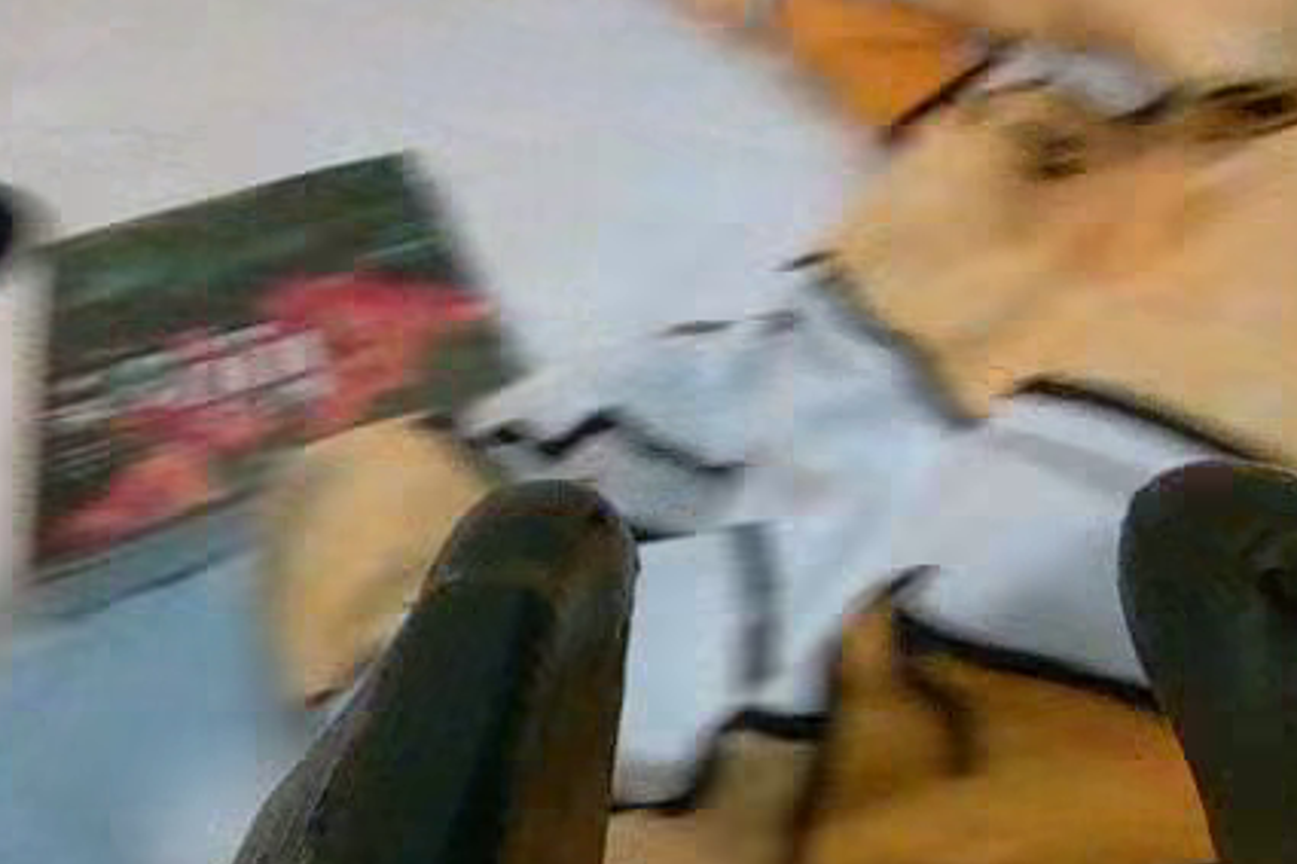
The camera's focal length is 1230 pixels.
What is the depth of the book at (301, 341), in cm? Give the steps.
True size ≈ 13.8 cm
Opposite edges: (38, 438), (476, 277)
Size in pixels = √((476 − 38)² + (438 − 277)²) = 467 px
Distance from the camera = focal length × true size ÷ size in pixels = 1230 × 13.8 ÷ 467 = 36.3 cm
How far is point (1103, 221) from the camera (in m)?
0.319
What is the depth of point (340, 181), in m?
0.473
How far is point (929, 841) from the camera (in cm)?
23.7
